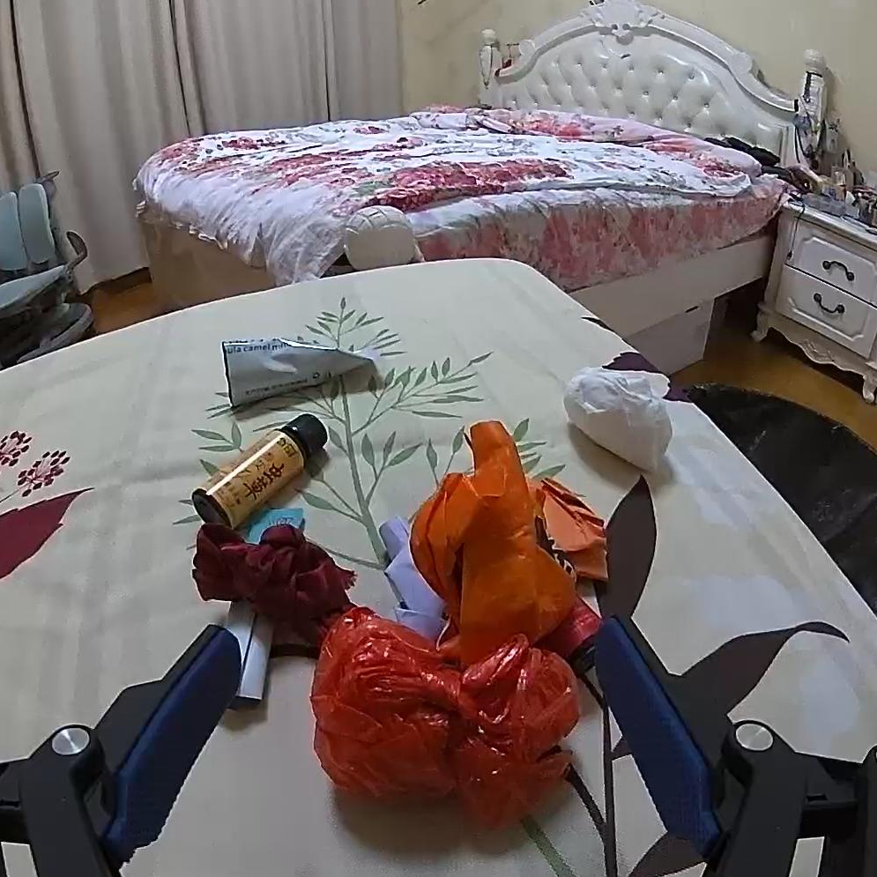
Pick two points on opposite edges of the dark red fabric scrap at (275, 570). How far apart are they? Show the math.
Real span ≈ 3.2 cm
Edge pixels: (252, 610), (300, 530)
Span in pixels = sqrt((300 - 252)^2 + (610 - 530)^2) = 93 px
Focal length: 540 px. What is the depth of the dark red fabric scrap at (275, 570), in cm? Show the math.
Distance = focal length * real span / span in pixels = 540 * 3.2 / 93 = 18.6 cm
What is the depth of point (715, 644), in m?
0.176
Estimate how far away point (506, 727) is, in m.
0.127
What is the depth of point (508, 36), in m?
2.190
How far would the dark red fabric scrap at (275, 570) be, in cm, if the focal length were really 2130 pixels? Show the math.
Distance = focal length * real span / span in pixels = 2130 * 3.2 / 93 = 73.3 cm
